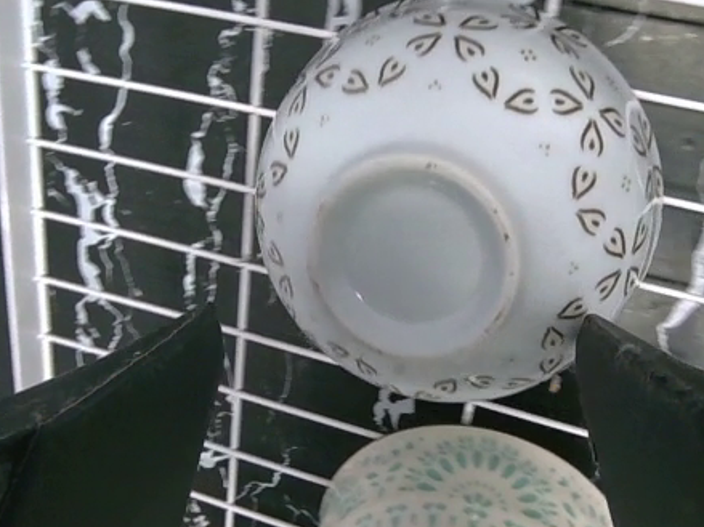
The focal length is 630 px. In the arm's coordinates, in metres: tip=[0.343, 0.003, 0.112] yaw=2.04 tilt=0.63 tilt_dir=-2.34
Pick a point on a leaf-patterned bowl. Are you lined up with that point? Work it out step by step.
Leaf-patterned bowl: pixel (456, 236)
Where the gripper would land if it went straight down: (396, 327)
Error right in the image ≈ 0.015 m
Error up in the image ≈ 0.025 m
Image right, in the arm's axes = (cos(yaw), sin(yaw)) = (cos(2.04), sin(2.04)) = (-0.452, 0.892)
Image up, in the arm's axes = (-sin(yaw), cos(yaw)) = (-0.892, -0.452)
Move = error right · image right + error up · image up = 0.015 · (-0.452, 0.892) + 0.025 · (-0.892, -0.452) = (-0.029, 0.002) m
New position = tip + move = (0.343, 0.003) + (-0.029, 0.002) = (0.314, 0.005) m
Length of the move = √((-0.029)² + 0.002²) = 0.029 m
Lined up (within 0.02 m)? 0.029 ≥ 0.02, so no
